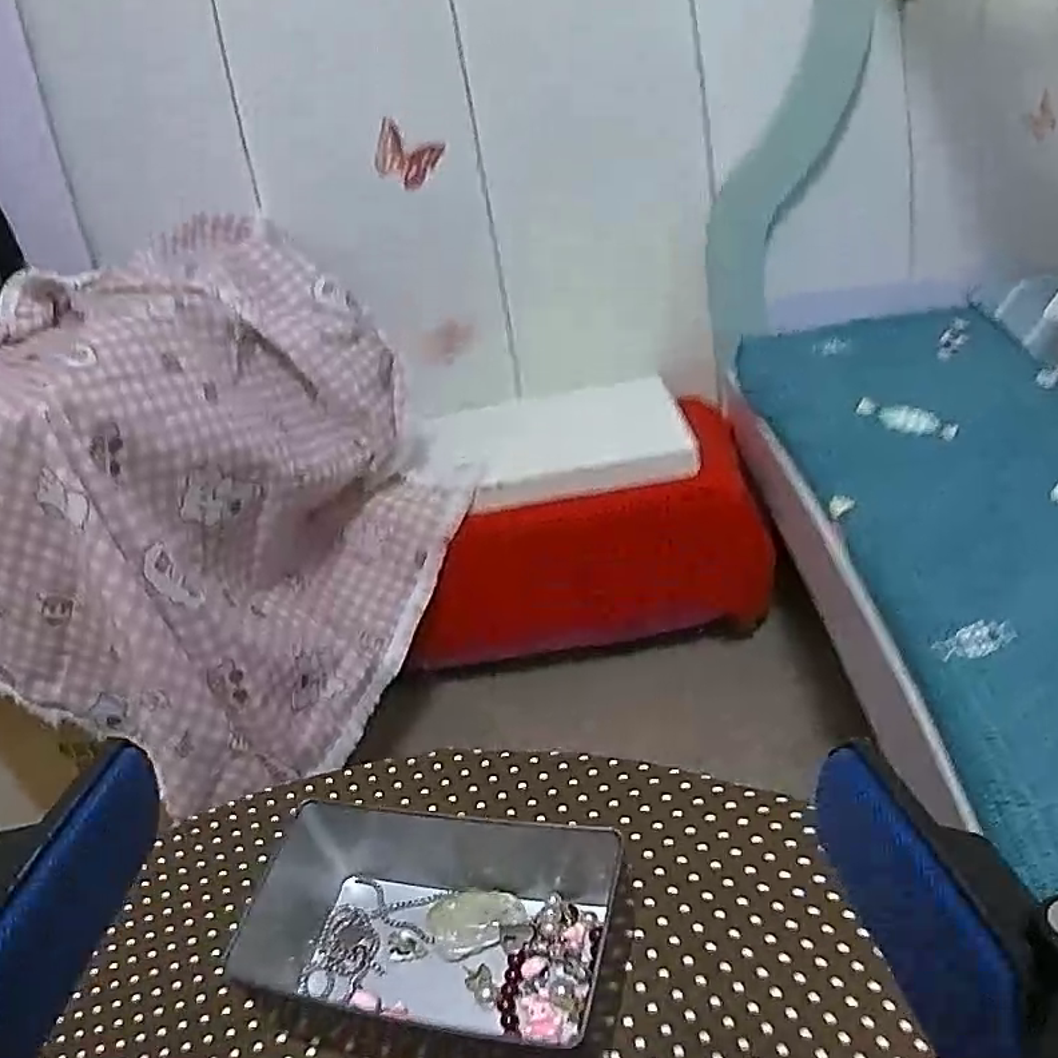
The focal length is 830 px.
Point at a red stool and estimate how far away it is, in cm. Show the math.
Position in the image: (660, 559)
Edges: (449, 548), (758, 510)
Span in pixels = √((758 − 449)² + (548 − 510)²) = 311 px
Physical span ≈ 50.2 cm
Depth = focal length × physical span / span in pixels = 830 × 50.2 / 311 = 134.0 cm
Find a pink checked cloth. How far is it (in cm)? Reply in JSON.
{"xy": [134, 505], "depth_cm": 84.2}
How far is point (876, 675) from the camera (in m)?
0.867
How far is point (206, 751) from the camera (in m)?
0.896
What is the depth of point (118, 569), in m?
0.810
